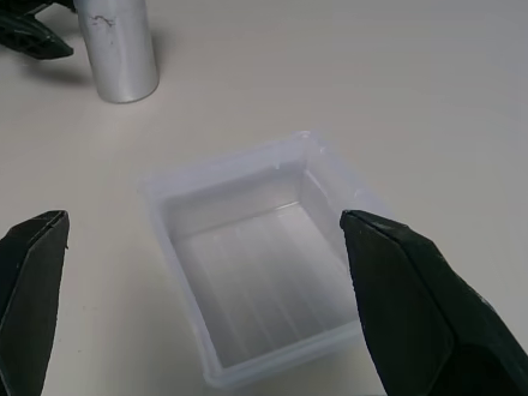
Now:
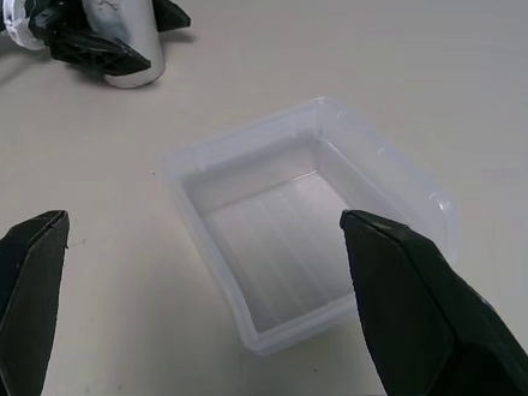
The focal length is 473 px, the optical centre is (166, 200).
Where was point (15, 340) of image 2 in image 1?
on the gripper
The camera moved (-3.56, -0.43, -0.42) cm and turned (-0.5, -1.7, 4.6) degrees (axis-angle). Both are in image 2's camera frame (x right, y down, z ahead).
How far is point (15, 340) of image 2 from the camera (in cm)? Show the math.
Match in image 1: it moves with the camera, so can't triangulate
Depth ≈ 8.4 cm
